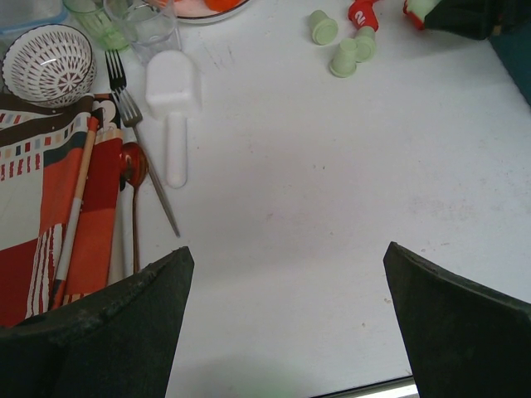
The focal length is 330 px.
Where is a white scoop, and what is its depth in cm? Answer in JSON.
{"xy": [172, 75], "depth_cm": 40.9}
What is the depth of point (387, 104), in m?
0.429
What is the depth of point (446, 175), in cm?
39.1
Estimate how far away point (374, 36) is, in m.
0.443
